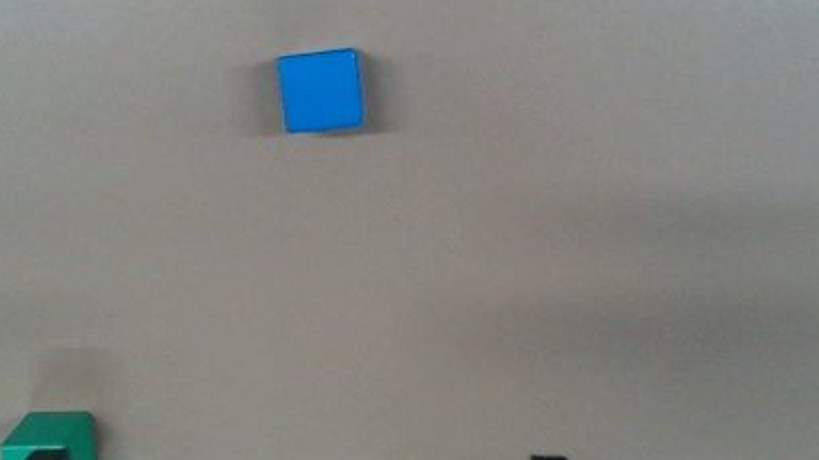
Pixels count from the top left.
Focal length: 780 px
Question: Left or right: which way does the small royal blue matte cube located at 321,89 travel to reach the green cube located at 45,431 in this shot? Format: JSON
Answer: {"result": "left"}

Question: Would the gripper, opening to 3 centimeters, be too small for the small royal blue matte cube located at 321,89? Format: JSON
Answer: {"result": true}

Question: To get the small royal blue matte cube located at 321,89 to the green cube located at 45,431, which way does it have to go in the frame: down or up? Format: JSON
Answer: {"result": "down"}

